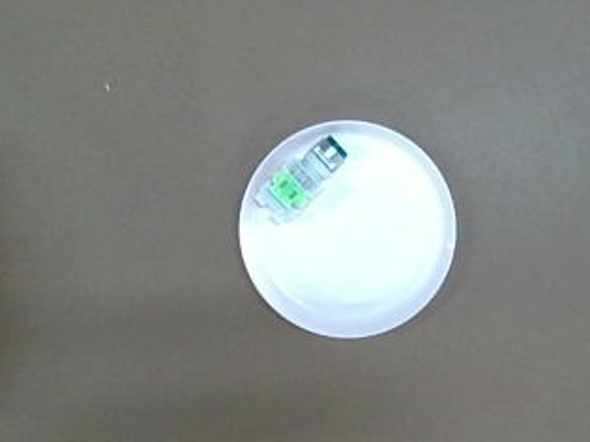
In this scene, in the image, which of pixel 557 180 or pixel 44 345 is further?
pixel 44 345

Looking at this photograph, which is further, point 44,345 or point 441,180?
point 44,345

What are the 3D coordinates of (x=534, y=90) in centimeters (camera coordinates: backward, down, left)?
(-61.3, -11.2, -20.6)

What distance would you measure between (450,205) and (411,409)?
18.4 centimetres

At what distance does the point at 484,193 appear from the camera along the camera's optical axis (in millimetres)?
619

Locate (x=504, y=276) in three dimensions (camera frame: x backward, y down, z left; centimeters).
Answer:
(-61.8, 4.8, -18.4)

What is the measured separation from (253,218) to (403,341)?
0.169 meters

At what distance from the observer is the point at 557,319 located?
0.613 metres

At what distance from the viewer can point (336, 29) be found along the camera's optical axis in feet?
2.075

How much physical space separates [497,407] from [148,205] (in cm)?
35.5

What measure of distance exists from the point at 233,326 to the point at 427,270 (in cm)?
17.9

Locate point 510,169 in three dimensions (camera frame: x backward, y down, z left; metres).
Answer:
(-0.616, -0.045, -0.187)

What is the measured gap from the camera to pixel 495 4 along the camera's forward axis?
617 mm

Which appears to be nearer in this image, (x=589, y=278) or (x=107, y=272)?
(x=589, y=278)

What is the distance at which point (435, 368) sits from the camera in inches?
24.64

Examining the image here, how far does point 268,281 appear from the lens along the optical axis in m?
0.633

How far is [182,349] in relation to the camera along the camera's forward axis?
65.2 centimetres

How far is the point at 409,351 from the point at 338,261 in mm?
101

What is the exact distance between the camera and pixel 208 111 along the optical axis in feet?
2.120

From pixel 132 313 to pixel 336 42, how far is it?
29.6 centimetres

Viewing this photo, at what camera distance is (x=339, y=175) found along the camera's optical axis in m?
0.632
